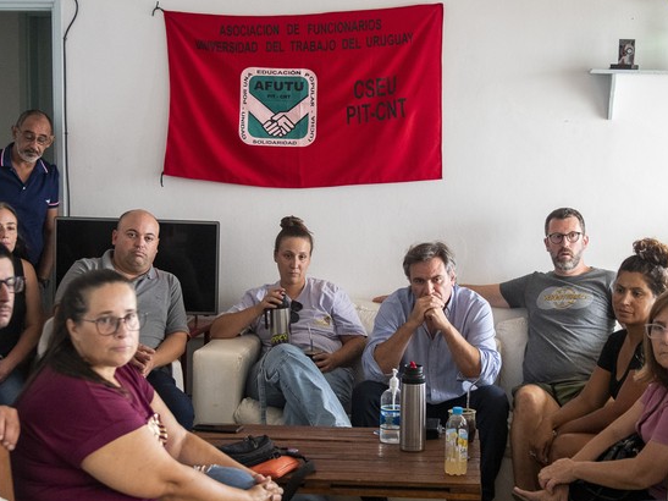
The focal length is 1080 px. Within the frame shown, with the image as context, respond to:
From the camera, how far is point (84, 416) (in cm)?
238

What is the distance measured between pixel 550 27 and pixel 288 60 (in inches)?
48.7

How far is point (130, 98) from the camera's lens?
531 cm

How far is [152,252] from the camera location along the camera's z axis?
4.66 m

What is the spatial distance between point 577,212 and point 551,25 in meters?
0.93

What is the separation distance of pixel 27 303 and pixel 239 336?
0.90 m

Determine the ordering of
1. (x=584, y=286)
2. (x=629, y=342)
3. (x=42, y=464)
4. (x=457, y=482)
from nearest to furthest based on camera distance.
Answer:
1. (x=42, y=464)
2. (x=457, y=482)
3. (x=629, y=342)
4. (x=584, y=286)

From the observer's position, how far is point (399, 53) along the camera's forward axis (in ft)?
16.6

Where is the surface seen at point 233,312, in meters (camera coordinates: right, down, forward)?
(-0.44, 0.27, 4.75)

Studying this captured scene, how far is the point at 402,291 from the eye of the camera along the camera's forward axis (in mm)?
4356

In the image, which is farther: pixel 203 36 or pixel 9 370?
pixel 203 36

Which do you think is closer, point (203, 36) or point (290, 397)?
point (290, 397)

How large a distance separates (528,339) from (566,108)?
1107 mm

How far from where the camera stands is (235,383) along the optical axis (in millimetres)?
4402

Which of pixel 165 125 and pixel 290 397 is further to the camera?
pixel 165 125

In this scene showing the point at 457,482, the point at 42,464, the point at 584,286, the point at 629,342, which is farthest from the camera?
the point at 584,286

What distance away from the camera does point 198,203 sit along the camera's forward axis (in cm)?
529

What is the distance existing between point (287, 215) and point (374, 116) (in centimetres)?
64

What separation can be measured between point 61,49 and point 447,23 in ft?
6.21

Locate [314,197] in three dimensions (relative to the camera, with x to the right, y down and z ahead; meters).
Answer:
(-0.09, -0.26, 5.18)

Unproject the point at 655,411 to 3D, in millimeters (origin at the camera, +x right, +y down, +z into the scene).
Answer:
(940, 470, 3119)

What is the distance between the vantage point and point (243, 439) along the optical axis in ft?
11.0

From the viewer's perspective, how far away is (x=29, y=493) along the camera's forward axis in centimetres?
240
